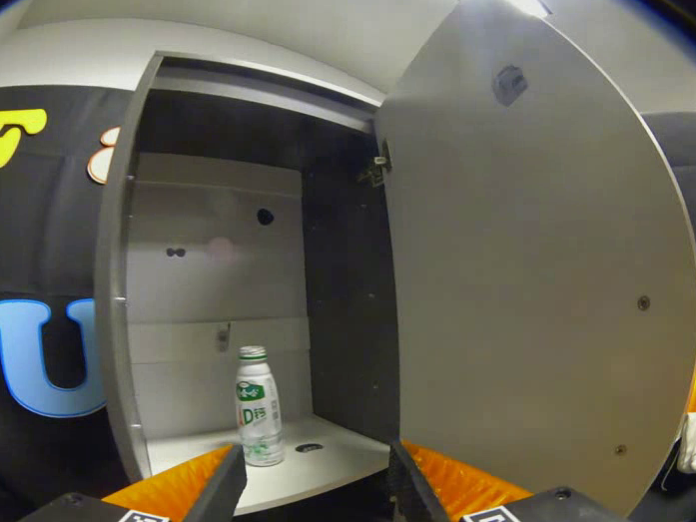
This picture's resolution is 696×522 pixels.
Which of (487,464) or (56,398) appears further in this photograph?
(56,398)

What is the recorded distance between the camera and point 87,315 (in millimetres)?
493

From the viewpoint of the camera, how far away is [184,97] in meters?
0.339

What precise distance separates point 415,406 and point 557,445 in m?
0.204

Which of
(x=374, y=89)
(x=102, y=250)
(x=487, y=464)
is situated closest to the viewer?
(x=102, y=250)

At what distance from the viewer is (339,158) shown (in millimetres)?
589

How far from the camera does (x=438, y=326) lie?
37.6 cm

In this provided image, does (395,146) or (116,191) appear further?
(395,146)

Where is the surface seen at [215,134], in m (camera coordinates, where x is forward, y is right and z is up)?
(0.481, -0.220, 0.257)

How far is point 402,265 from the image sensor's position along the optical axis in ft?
1.419

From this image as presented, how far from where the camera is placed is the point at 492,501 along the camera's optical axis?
0.241 ft

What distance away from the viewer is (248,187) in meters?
0.636

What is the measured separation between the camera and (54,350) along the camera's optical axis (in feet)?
1.378

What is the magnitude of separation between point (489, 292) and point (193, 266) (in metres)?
0.490

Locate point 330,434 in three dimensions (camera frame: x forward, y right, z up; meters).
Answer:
(0.494, -0.025, -0.352)

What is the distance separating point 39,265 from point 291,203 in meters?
0.592

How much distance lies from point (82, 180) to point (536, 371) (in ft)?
3.073

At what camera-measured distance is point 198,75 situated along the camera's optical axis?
0.337 meters

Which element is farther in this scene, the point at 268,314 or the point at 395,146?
the point at 268,314

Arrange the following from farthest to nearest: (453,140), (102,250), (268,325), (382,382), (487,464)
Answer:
(268,325), (382,382), (453,140), (487,464), (102,250)

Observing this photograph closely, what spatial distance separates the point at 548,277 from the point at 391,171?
28.2 centimetres

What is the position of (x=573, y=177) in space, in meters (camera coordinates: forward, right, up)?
(0.253, 0.227, 0.102)

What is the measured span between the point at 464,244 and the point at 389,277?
5.48 inches
